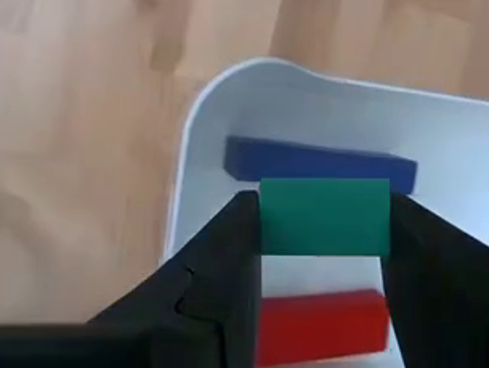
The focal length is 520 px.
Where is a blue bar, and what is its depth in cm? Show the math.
Position in the image: (318, 161)
Edge pixels: (224, 157), (416, 176)
Apparent size = √((416 − 224)² + (176 − 157)²) = 193 px
True size ≈ 9.0 cm
Depth = focal length × true size ÷ apparent size = 520 × 9.0 ÷ 193 = 24.2 cm
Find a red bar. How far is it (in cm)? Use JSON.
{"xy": [321, 325], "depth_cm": 22.3}
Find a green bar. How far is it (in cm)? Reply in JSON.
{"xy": [326, 217], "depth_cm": 9.4}
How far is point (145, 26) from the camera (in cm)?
20.5
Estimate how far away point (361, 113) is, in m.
0.234
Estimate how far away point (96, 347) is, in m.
0.035
